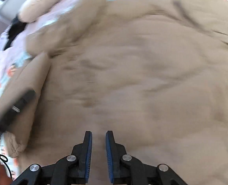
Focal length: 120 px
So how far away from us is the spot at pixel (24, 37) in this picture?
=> 454mm
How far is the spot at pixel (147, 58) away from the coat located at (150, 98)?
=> 61mm
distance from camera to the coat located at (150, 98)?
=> 149mm
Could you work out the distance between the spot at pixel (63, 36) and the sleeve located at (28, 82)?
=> 124mm
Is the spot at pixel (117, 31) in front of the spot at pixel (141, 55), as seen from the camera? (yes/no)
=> no
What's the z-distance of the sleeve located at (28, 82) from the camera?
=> 182mm
